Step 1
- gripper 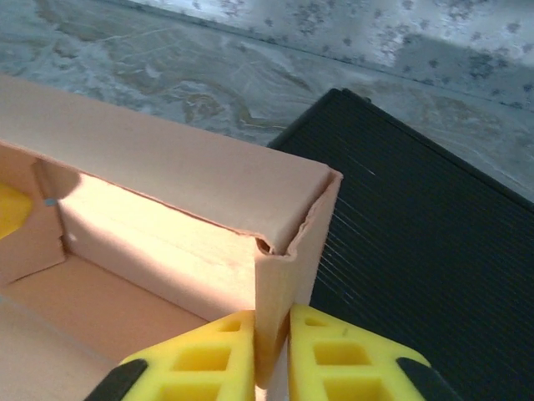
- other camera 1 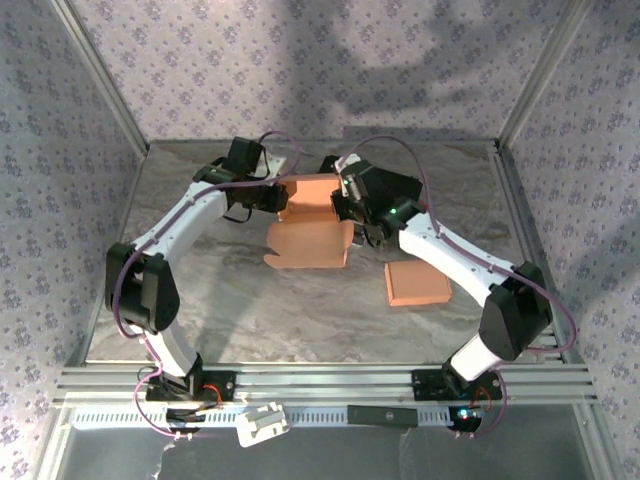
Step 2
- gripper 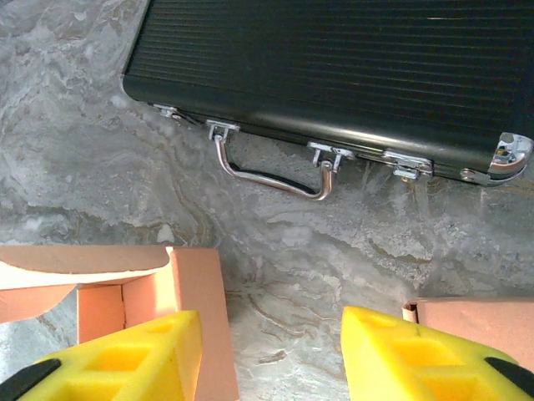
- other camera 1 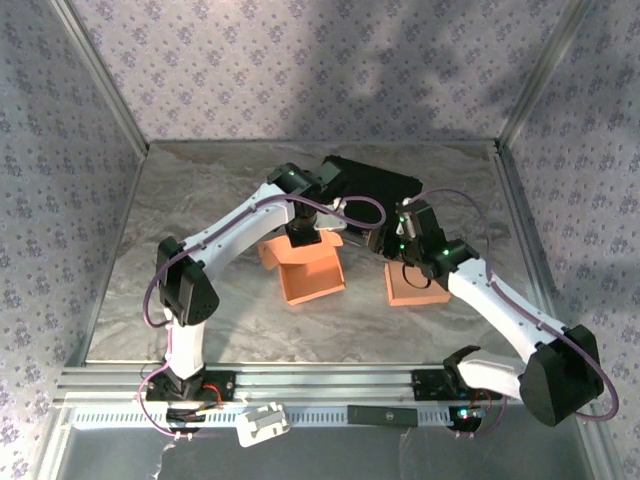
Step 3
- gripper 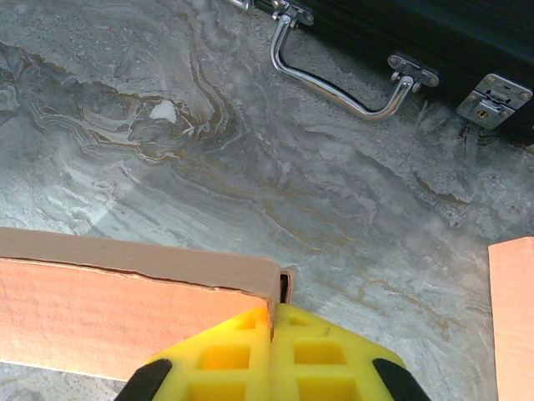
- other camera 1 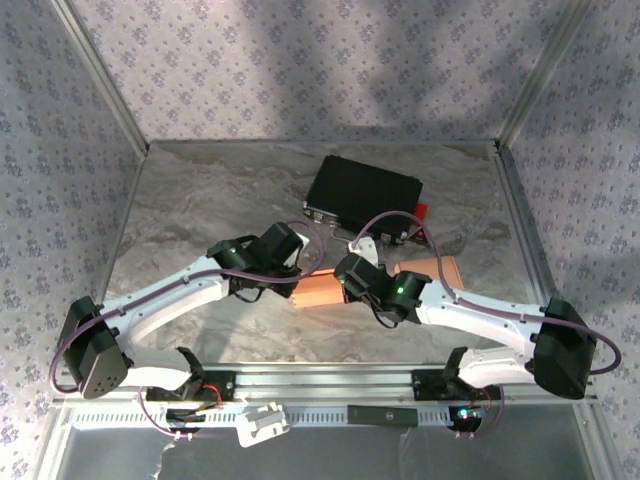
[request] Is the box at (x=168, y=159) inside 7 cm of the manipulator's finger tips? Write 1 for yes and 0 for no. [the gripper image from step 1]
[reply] 1
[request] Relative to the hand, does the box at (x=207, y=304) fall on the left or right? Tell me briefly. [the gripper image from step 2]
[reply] Looks like left.
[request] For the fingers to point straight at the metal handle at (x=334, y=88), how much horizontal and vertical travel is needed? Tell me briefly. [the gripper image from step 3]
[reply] Jog 4.7 cm right and 4.6 cm up.
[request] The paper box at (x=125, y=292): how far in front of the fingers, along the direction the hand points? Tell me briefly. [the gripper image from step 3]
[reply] 1.1 cm along the approach axis.
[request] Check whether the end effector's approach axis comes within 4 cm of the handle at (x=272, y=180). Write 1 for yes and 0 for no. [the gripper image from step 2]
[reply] 1
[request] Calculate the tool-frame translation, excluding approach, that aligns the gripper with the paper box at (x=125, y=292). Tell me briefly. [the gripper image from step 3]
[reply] Approximately 4.6 cm left and 0.2 cm up.
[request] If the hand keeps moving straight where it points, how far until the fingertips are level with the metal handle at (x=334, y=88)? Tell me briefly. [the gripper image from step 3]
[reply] 17.4 cm from the fingertips.
